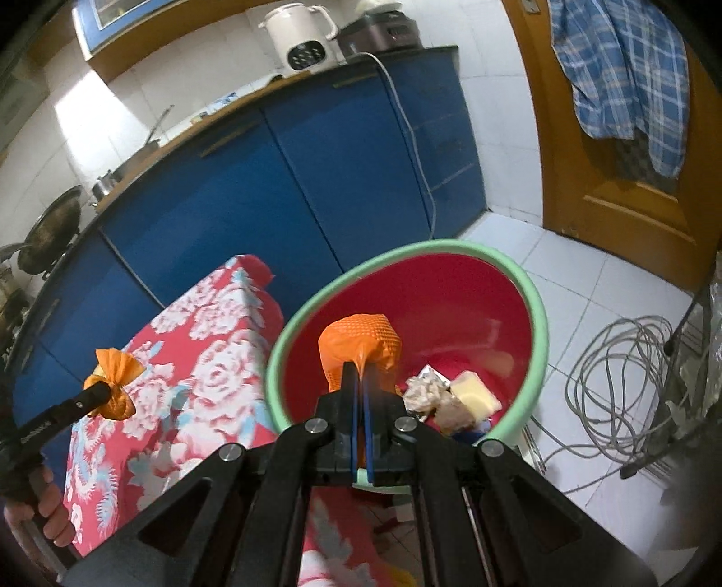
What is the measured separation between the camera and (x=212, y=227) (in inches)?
22.53

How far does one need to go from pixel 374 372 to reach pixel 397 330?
26.0cm

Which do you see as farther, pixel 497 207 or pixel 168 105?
pixel 497 207

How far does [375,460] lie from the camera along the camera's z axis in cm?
6.8

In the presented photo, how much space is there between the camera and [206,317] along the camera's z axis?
341 millimetres

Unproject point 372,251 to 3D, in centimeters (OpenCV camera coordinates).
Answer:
(4.3, -15.2, 87.6)

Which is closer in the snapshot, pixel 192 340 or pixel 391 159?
pixel 192 340

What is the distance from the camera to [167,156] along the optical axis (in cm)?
43.8

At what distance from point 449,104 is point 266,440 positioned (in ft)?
3.614

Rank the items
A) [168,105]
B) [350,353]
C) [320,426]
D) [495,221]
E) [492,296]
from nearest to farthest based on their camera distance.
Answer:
[320,426], [350,353], [492,296], [168,105], [495,221]

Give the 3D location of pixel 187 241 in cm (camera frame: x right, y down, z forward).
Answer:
(-40.0, -13.3, 54.9)

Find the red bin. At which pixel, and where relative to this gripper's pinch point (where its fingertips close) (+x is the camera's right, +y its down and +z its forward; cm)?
(531, 315), offset (12.6, -2.4, 4.8)

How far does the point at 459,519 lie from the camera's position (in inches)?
1.66

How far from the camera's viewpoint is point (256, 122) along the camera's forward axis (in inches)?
20.45

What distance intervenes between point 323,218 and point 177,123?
749 millimetres

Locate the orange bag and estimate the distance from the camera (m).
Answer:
(361, 350), 0.121 m

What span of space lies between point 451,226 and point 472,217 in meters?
0.154

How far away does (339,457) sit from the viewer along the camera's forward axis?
0.228 feet

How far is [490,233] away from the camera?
3.500 ft
